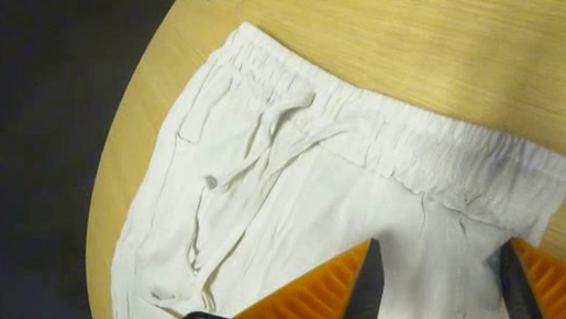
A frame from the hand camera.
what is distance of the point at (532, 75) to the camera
approx. 13.0 cm
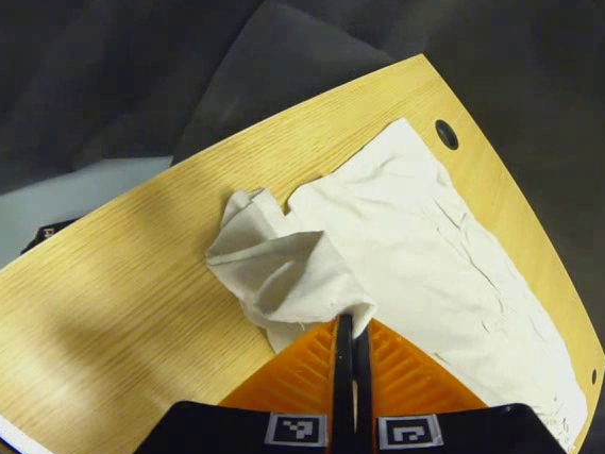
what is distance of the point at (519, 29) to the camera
approx. 37.7 cm
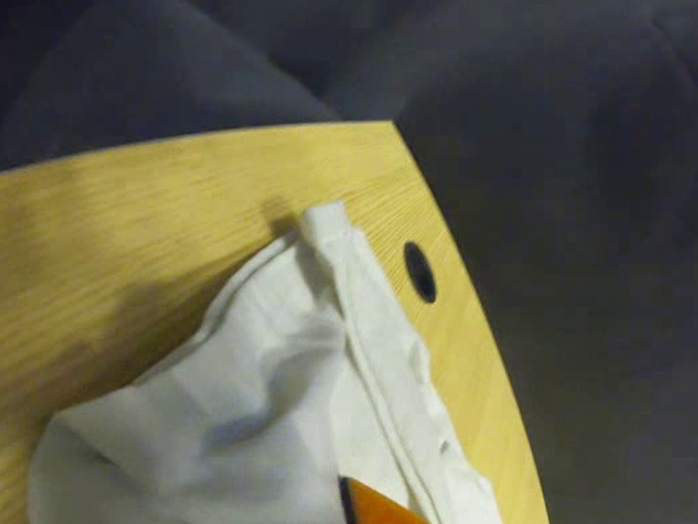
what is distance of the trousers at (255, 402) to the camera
approx. 13.4 cm
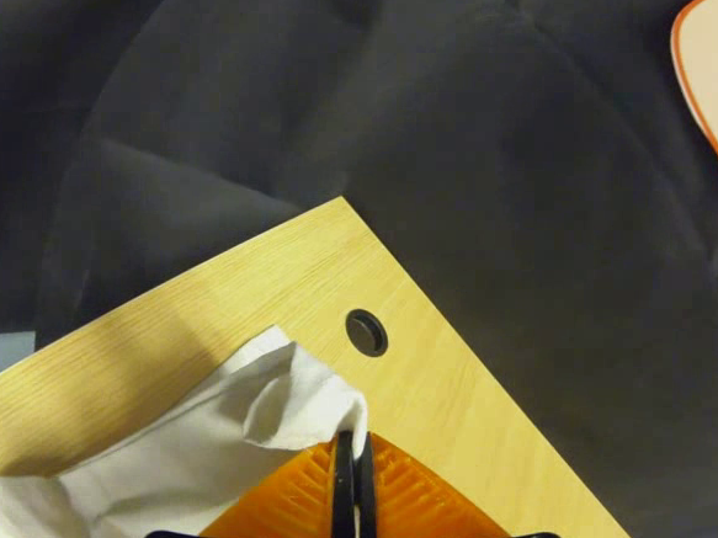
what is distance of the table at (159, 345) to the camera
approx. 24.8 cm
